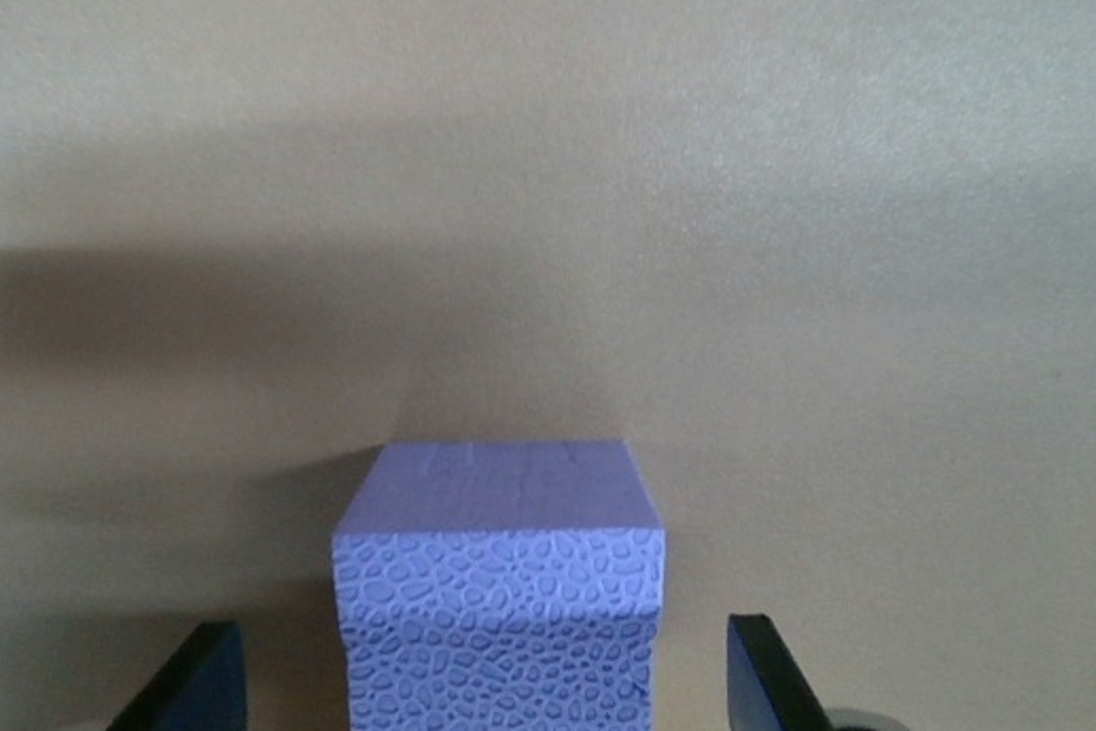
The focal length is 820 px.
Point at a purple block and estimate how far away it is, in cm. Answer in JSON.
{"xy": [497, 564], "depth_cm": 14.5}
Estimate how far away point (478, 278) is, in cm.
19.7
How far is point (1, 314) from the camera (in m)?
0.20
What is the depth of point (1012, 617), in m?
0.21
